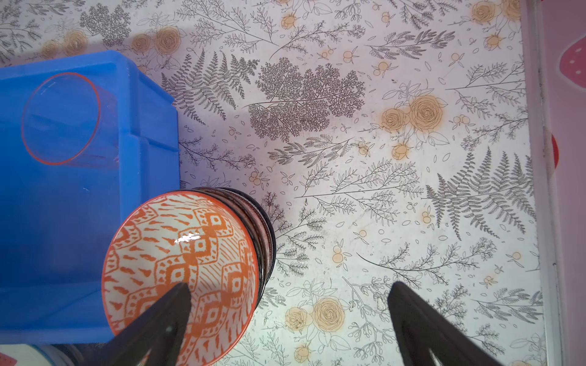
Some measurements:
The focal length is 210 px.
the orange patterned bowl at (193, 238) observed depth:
0.20m
